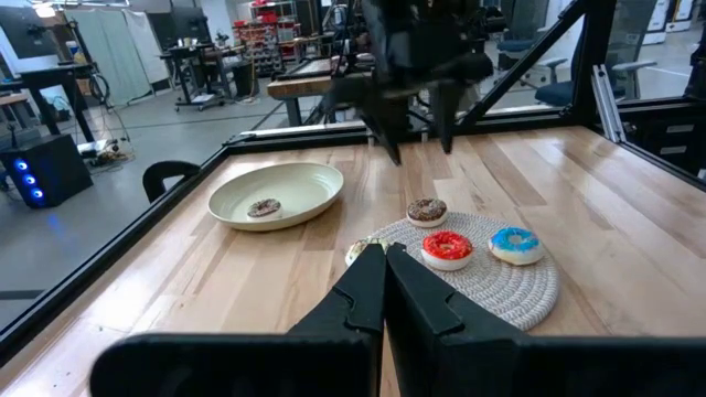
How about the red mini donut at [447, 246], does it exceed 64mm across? No
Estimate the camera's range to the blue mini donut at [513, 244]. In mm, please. About 353mm
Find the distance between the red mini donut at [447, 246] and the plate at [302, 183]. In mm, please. About 306mm
